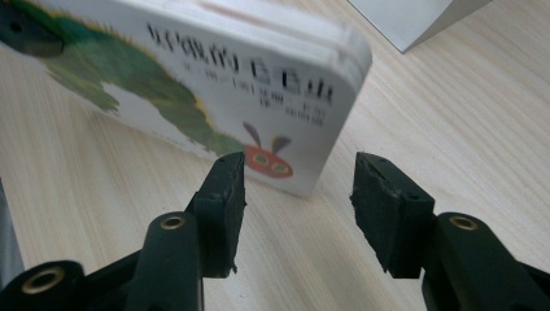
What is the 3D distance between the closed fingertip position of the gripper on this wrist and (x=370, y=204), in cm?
3.3

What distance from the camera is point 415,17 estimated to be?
22.3 cm

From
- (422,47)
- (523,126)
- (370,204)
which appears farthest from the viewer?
(422,47)

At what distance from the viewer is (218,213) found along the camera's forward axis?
67 millimetres

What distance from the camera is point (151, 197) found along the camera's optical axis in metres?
0.194

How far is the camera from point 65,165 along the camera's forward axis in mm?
207

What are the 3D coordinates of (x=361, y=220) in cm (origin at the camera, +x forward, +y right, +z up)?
(9.8, 3.0, -2.3)

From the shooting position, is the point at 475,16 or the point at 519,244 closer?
the point at 519,244

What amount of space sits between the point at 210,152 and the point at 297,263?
0.087 m

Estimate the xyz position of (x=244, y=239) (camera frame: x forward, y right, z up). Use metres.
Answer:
(0.179, -0.019, -0.053)

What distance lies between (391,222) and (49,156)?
9.56 inches

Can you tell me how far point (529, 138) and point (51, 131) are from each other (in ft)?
1.132

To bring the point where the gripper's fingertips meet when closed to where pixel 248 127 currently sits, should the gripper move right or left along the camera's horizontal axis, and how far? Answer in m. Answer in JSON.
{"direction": "left", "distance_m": 0.020}

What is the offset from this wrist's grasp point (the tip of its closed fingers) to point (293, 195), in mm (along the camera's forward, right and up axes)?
(74, 4, -20)

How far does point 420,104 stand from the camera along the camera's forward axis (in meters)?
0.200

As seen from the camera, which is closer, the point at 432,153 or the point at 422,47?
the point at 432,153

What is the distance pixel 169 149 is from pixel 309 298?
5.38 inches

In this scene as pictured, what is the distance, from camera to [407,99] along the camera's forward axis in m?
0.202

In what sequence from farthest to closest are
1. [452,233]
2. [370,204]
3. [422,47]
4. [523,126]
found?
1. [422,47]
2. [523,126]
3. [370,204]
4. [452,233]

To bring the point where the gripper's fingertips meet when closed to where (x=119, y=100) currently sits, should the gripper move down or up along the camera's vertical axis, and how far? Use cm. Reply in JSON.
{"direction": "up", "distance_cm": 3.8}

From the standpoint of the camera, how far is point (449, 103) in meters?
0.198

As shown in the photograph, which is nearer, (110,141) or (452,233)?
(452,233)

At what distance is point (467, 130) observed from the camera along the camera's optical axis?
191 millimetres

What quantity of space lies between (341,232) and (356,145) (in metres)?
0.059

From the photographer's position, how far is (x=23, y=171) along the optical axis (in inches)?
8.20

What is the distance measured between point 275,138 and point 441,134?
0.134m

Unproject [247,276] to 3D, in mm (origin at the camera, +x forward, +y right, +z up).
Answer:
(172, -17, -74)
